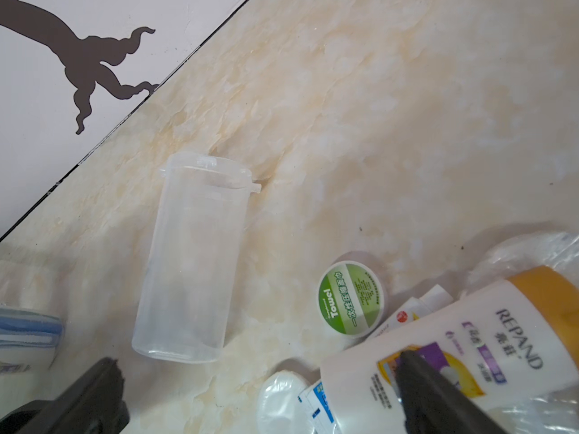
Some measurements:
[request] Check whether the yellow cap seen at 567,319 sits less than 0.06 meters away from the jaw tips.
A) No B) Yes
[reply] A
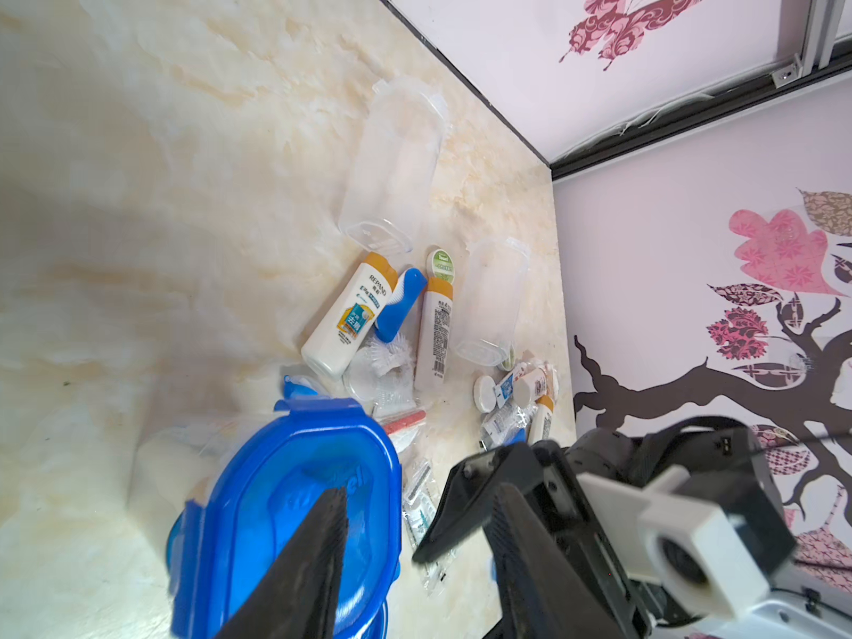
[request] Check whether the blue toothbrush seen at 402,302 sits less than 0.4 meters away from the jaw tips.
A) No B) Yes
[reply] B
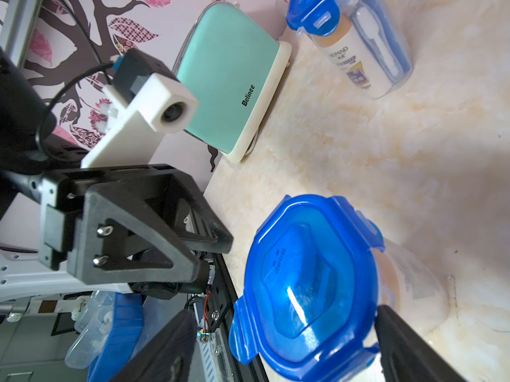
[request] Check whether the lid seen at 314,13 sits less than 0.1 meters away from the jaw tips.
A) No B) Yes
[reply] A
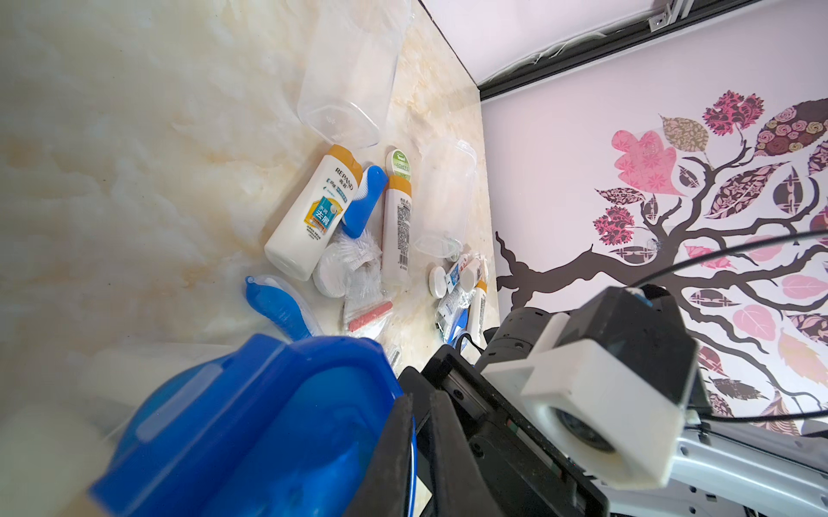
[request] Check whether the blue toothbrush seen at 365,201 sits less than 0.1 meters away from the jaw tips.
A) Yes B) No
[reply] B
